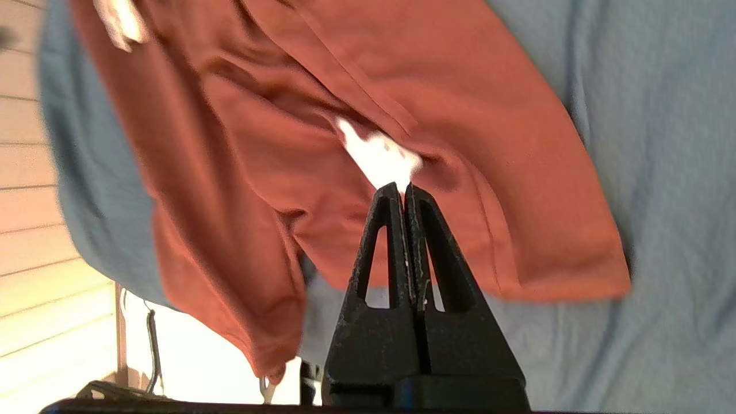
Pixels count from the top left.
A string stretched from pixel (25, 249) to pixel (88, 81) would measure 41.4 in.
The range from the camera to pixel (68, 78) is 18.0 in.
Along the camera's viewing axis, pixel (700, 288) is 9.4 in out.
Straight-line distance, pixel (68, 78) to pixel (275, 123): 12.9 in.
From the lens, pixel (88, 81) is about 17.6 in away.
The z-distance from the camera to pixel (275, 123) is 12.8 in.
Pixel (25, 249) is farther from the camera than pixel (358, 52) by 33.3 in.
